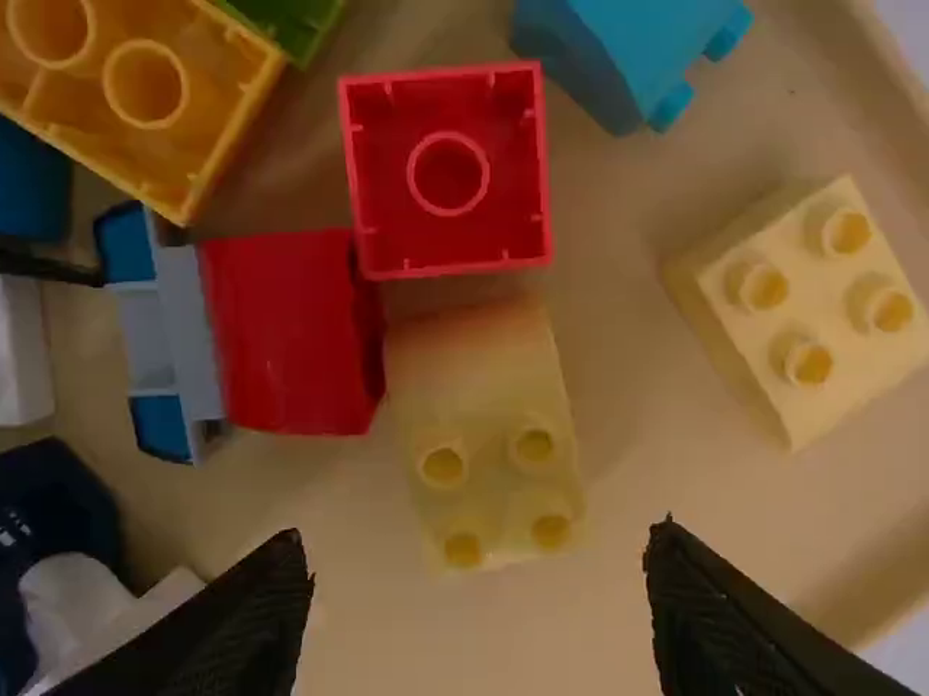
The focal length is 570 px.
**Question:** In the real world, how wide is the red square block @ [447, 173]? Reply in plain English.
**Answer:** I'd estimate 3.2 cm.

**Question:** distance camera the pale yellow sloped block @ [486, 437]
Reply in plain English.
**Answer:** Its depth is about 10.1 cm.

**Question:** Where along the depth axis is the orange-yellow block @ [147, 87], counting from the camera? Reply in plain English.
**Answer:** About 9.2 cm.

